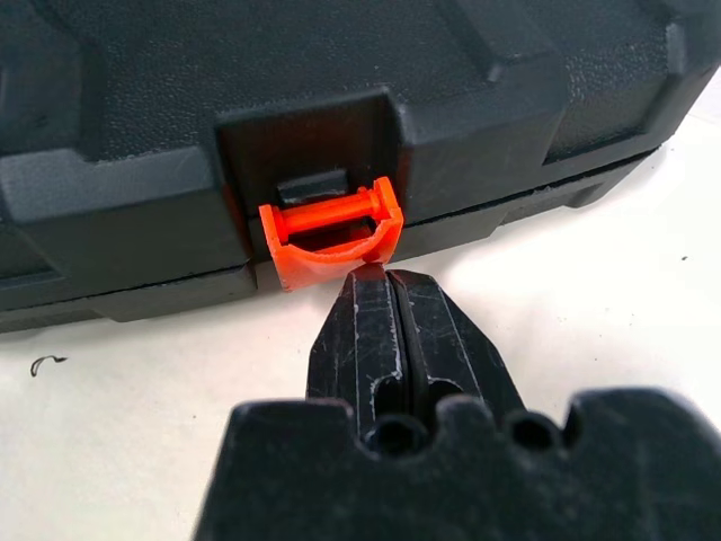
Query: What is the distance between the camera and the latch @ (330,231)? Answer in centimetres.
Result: 10.5 centimetres.
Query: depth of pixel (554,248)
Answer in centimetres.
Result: 14.7 centimetres.
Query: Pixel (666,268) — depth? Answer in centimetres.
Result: 14.4 centimetres.
